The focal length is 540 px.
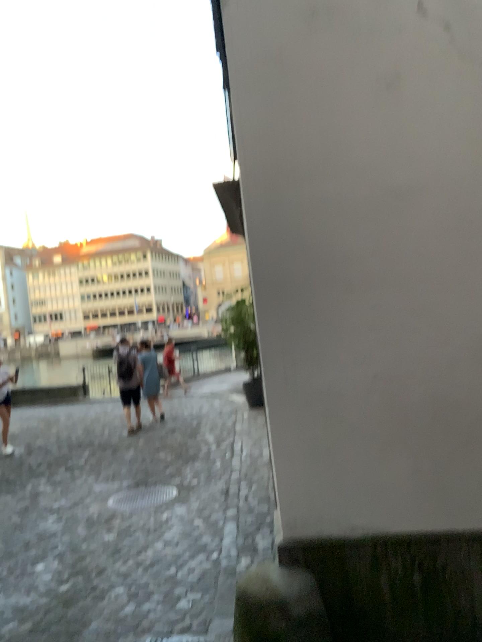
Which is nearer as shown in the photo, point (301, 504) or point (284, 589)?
point (284, 589)

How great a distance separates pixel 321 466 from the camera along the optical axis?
7.89 ft

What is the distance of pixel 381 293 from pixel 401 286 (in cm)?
9

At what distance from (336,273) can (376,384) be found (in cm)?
52

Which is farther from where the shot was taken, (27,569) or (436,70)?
(27,569)

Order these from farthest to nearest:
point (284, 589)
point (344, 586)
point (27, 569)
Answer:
point (27, 569)
point (344, 586)
point (284, 589)

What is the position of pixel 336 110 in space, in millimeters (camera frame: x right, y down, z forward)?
(423, -893, 2359)

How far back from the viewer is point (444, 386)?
2.33m

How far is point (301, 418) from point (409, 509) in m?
0.61

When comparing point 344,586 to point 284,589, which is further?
point 344,586

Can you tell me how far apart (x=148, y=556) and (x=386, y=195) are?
10.2ft

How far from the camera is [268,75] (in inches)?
94.4

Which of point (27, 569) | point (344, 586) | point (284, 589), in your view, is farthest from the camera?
point (27, 569)

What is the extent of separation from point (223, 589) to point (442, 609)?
4.97 feet

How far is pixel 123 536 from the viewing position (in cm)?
436

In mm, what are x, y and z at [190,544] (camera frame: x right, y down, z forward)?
(-381, 1788, 4180)

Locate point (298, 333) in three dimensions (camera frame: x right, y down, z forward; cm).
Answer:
(26, 9, 241)

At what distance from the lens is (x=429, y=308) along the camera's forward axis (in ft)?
7.64

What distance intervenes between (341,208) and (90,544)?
3.34 metres

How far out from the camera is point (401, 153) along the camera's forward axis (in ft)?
7.61

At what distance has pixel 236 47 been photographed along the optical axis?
7.84 ft

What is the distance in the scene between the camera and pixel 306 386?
2.40 m

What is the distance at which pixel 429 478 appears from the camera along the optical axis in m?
2.34
